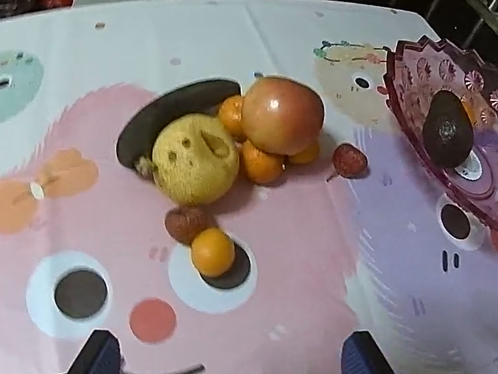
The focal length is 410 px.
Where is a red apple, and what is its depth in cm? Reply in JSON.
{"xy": [285, 114], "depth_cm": 29.6}
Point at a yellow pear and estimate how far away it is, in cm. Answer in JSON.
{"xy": [197, 161], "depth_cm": 28.6}
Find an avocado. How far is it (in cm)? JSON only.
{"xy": [449, 129], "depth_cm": 35.9}
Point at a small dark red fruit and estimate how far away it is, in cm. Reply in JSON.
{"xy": [185, 223], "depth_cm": 30.3}
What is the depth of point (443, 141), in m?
0.362
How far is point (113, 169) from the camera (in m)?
0.342
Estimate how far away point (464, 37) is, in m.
0.613
